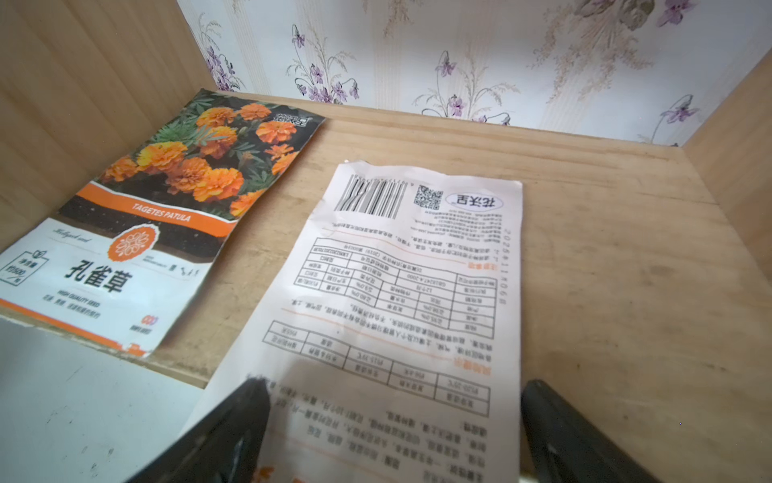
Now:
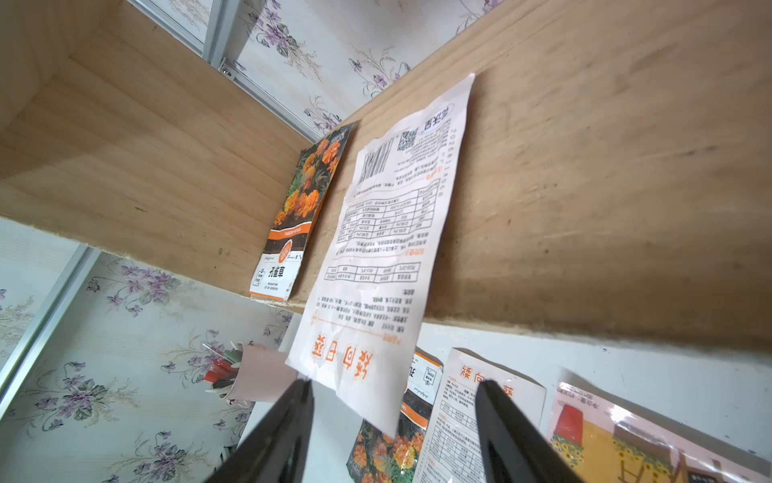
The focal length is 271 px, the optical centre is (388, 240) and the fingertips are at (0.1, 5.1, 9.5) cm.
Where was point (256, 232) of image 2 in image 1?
[51, 173]
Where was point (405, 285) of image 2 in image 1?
[465, 416]
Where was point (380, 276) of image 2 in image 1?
[399, 378]
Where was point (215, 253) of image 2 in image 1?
out of view
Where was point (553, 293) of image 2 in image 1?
[645, 470]
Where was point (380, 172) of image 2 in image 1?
[389, 218]
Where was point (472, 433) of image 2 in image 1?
out of view
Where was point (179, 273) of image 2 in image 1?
out of view
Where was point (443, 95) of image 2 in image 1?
[478, 178]
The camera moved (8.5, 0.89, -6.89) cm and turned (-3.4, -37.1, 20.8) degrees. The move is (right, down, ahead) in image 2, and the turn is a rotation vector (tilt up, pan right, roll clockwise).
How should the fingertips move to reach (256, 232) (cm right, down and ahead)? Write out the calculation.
In image 1: (51, 173)
Lens distortion: small
With the camera's turn undone = (51, 173) rotated by (3.4, 37.1, -20.8) degrees = (314, 238)
Shift in x = 314 - 256 = 58 px
Pixels from centre = 314 - 388 = -74 px
Depth = (focal length · move right - pixels from centre · move ahead) / shift = (271 · 8.5 - (-74) · (-6.89)) / 58 = (2303.5 - 509.86) / 58 = 1793.64 / 58 = 30.9 cm
Right of the camera = (x - centre x) · depth / focal length = (256 - 388) · 30.9 / 271 = -15.1 cm
Down from the camera = (y - centre y) · depth / focal length = (232 - 240) · 30.9 / 271 = -0.9 cm
From the fingertips = (right, down, depth) - fingertips = (-15.1, -0.9, 30.9) - (0.1, 5.1, 9.5) = (-15.2, -6.0, 21.4) cm
Is that point where the fingertips would close? no
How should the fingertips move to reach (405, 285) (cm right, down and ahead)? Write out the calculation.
In image 1: (465, 416)
Lens distortion: small
With the camera's turn undone = (465, 416) rotated by (3.4, 37.1, -20.8) degrees = (854, 402)
Shift in x = 854 - 405 = 449 px
Pixels from centre = 854 - 388 = 466 px
Depth = (focal length · move right - pixels from centre · move ahead) / shift = (271 · 8.5 - 466 · (-6.89)) / 449 = (2303.5 - (-3210.74)) / 449 = 5514.24 / 449 = 12.3 cm
Right of the camera = (x - centre x) · depth / focal length = (405 - 388) · 12.3 / 271 = 0.8 cm
Down from the camera = (y - centre y) · depth / focal length = (285 - 240) · 12.3 / 271 = 2.0 cm
From the fingertips = (right, down, depth) - fingertips = (0.8, 2.0, 12.3) - (0.1, 5.1, 9.5) = (0.7, -3.1, 2.8) cm
Is that point where the fingertips would close? no
